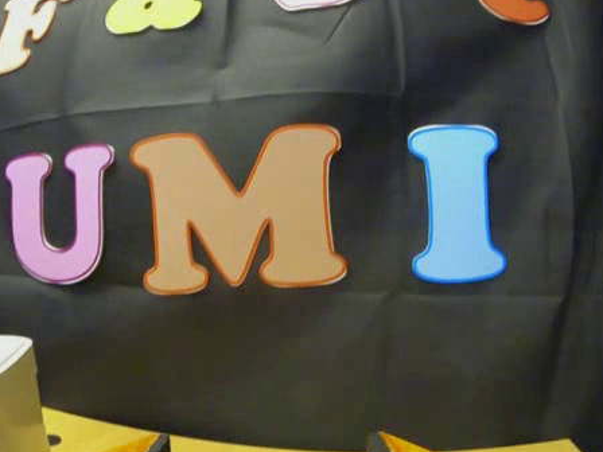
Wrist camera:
[request] Checking: how far is the spot at pixel (x=435, y=362) from my camera right now, in centimetres?
[reply] 68 cm.
[request] In the actual world, the spot at pixel (x=47, y=396) is how far from the spot at pixel (x=97, y=67), in centimetres?
[reply] 79 cm.
[request] How far is the spot at pixel (x=104, y=249) away from the spot at pixel (x=497, y=386), in centimetres?
[reply] 76 cm.
[request] If you stretched a string from the spot at pixel (x=123, y=206) straight to the spot at pixel (x=435, y=362), how long would it be, in centimetres?
[reply] 63 cm.
[request] Estimate depth: the spot at pixel (x=47, y=396). Measure in centimetres.
[reply] 76 cm.
[request] Report the depth value at the spot at pixel (x=104, y=249). Measure in centimetres.
[reply] 76 cm.
[request] Which is nearer to the camera, would you say: the spot at pixel (x=497, y=386) or the spot at pixel (x=97, y=67)?
[reply] The spot at pixel (x=497, y=386).
[request] depth of the spot at pixel (x=123, y=206)
Measure in centimetres.
[reply] 76 cm.
